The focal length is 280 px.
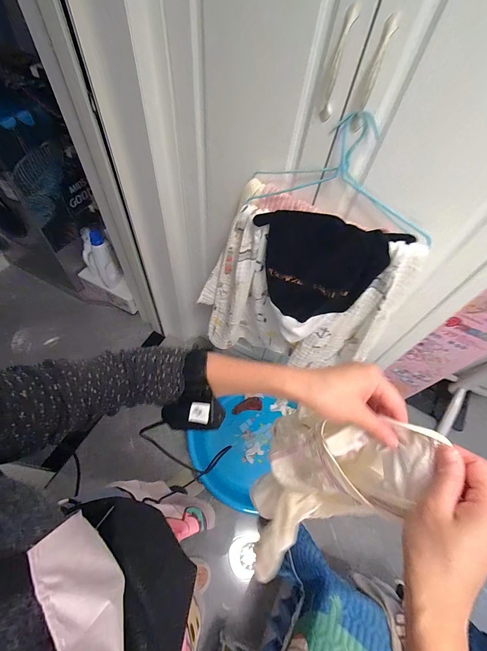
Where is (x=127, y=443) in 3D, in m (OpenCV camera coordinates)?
(-0.532, 0.540, 1.276)

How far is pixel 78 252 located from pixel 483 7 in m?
1.484

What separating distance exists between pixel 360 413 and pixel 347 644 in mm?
742

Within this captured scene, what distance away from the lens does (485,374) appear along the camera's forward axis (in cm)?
128.1

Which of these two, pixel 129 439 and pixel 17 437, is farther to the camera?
pixel 129 439

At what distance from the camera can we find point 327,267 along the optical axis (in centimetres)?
69.1

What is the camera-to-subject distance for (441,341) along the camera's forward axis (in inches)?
41.06

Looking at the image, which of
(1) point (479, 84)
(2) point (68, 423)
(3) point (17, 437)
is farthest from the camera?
(1) point (479, 84)

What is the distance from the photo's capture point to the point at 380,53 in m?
0.454

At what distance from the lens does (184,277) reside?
57.30 inches

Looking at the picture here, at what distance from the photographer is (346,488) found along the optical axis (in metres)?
0.309

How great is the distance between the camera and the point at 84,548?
245mm

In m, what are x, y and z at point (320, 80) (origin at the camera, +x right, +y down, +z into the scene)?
(0.135, -0.433, 0.516)

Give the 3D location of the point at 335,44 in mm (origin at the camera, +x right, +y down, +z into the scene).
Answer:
(149, -456, 476)

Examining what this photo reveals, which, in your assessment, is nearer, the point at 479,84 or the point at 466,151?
the point at 479,84

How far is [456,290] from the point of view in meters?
0.696

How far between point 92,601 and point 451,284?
0.830 metres

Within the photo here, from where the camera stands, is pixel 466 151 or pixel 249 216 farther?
pixel 249 216

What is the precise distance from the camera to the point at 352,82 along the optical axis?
50.0 centimetres

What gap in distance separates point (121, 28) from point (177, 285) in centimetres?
102.9

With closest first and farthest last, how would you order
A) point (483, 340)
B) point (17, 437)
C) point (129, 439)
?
point (17, 437)
point (483, 340)
point (129, 439)

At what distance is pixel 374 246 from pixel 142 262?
1113 millimetres

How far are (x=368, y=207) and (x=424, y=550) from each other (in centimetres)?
63.0
